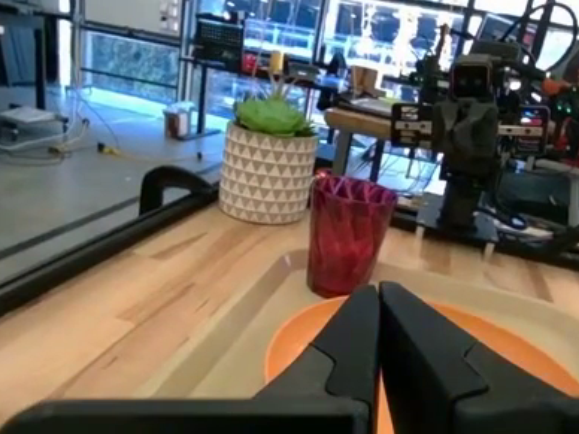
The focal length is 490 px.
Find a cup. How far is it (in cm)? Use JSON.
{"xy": [351, 205], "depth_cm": 47.3}
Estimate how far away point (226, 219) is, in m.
0.669
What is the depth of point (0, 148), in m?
3.280
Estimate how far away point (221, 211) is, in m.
0.696
